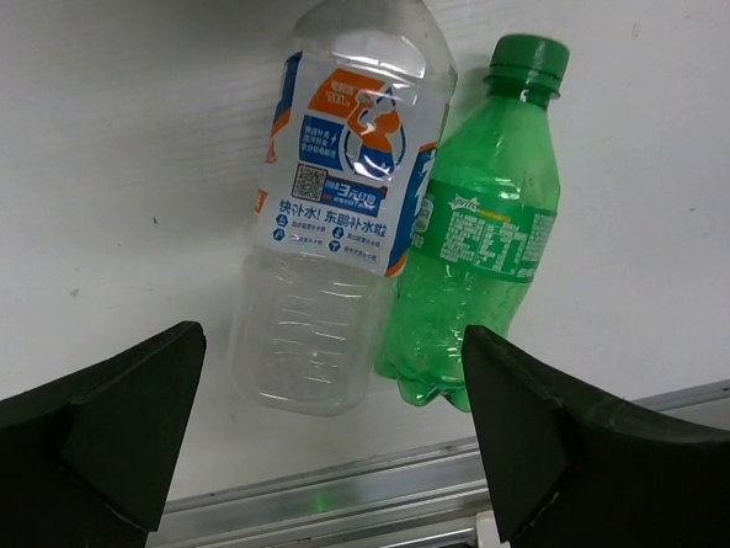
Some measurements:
What's the distance from my viewpoint to the metal rail at (x=332, y=491), in millimeters? Just the number.

295

What's farther from the viewpoint: the spot at (x=596, y=233) or the green bottle at (x=486, y=245)?

spot at (x=596, y=233)

Need depth of the spot at (x=723, y=104) from the camera. I need it in millimeters. Just the number.

250

